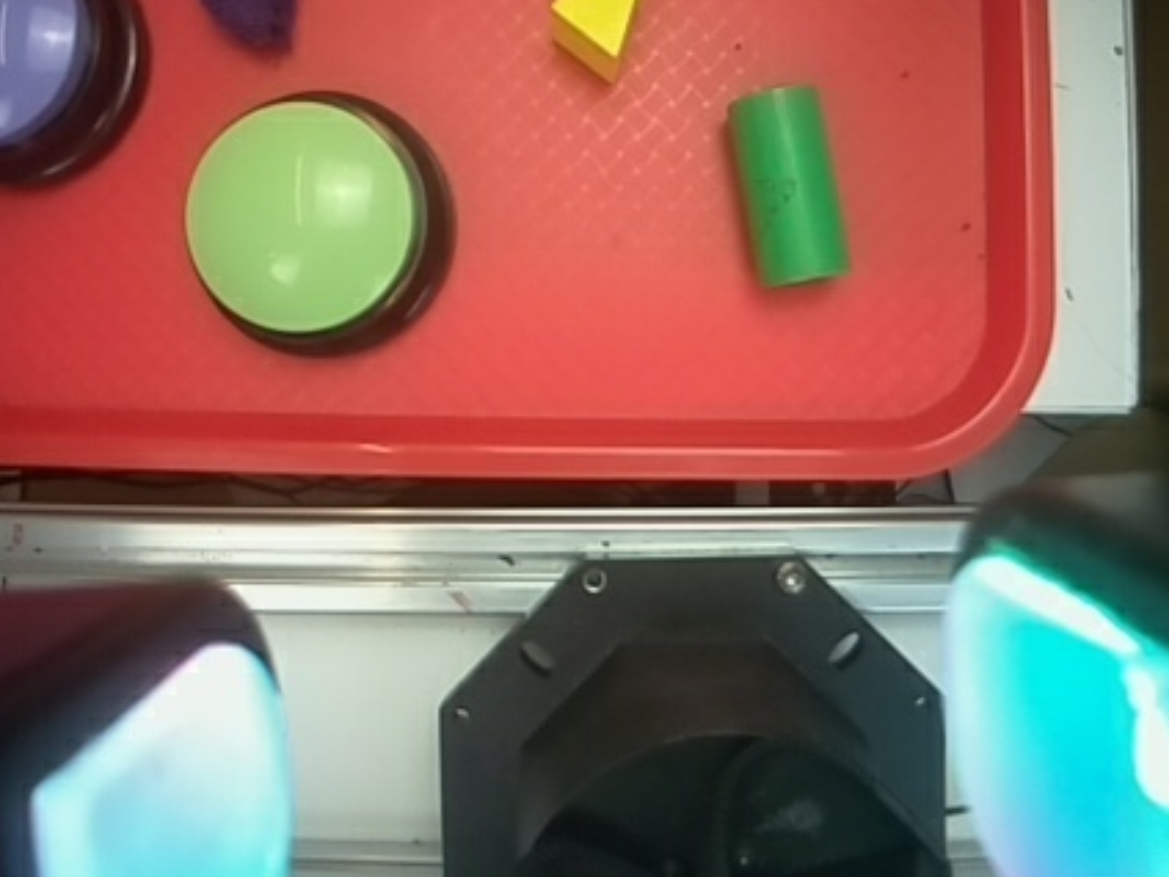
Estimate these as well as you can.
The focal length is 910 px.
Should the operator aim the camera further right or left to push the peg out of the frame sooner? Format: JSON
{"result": "left"}
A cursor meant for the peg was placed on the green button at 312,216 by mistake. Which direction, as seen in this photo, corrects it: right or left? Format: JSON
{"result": "right"}
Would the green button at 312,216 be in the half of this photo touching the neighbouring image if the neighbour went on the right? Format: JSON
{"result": "no"}
